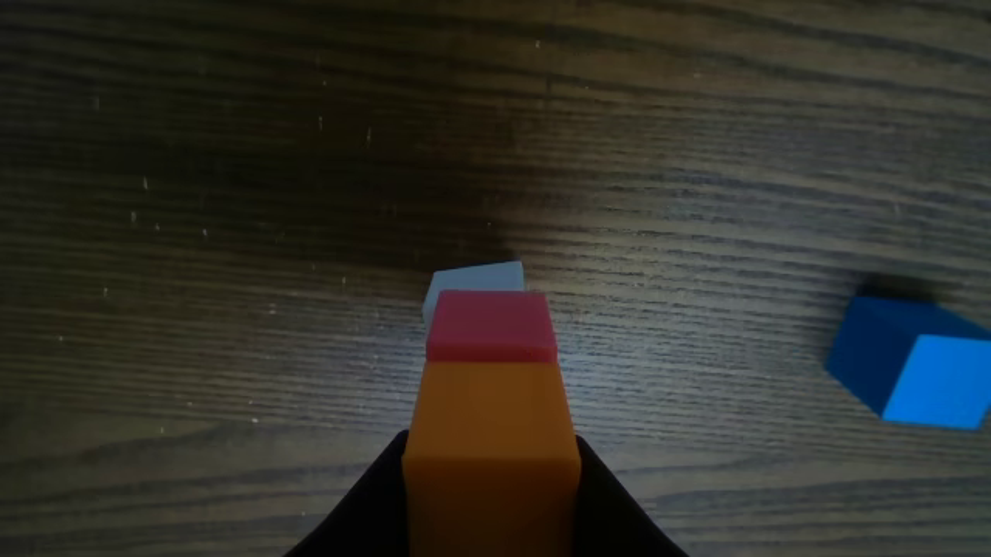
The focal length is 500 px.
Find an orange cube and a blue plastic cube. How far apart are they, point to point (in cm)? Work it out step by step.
Orange cube: pixel (490, 458), depth ≈ 7.2 cm
Blue plastic cube: pixel (909, 356), depth ≈ 12.6 cm
Offset in the image plane ≈ 10.7 cm
Depth offset = 12.6 - 7.2 = 5.4 cm
Straight-line distance = √(offset in the image plane² + depth offset²) = √(10.7² + 5.4²) = 12.0 cm
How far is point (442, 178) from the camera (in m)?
0.14
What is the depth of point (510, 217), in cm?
14.3
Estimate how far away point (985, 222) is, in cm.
14.0
